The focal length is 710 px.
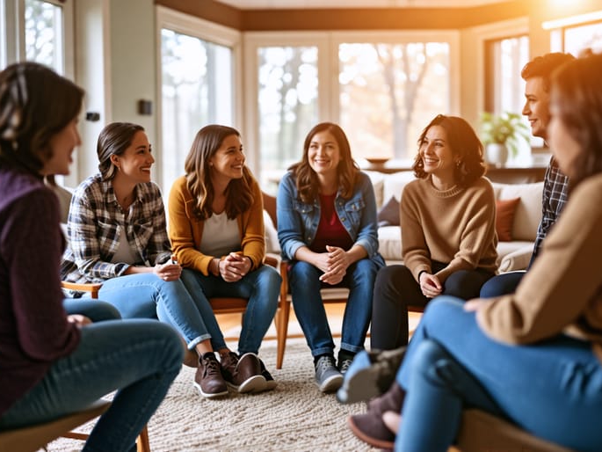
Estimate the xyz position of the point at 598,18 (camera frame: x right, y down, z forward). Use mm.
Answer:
(2627, -1833, 6238)

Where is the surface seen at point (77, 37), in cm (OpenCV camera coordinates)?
(-162, -137, 520)

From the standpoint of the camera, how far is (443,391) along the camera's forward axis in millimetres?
1466

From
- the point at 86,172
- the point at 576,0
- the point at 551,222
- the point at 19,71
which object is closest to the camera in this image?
the point at 19,71

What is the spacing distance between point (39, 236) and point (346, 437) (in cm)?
142

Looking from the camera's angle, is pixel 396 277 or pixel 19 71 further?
pixel 396 277

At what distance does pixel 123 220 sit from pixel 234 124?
428 centimetres

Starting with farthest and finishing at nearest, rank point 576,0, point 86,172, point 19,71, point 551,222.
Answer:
point 576,0
point 86,172
point 551,222
point 19,71

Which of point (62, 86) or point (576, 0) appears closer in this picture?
point (62, 86)

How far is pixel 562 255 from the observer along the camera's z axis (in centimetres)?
127

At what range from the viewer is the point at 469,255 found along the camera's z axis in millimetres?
2815

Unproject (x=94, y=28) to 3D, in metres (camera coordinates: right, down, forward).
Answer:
(-1.49, -1.42, 5.16)

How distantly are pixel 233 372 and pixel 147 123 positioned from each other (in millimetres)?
3377

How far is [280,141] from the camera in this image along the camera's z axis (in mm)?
7297

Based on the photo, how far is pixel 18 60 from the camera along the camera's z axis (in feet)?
14.9

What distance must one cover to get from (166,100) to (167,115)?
13 centimetres

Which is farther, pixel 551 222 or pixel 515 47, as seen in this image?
pixel 515 47

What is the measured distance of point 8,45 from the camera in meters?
4.44

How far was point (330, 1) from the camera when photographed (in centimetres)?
700

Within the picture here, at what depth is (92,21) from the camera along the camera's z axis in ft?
17.0

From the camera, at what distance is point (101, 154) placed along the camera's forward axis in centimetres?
291

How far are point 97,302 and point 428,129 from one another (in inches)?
60.3

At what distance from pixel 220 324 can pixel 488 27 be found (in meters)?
4.18
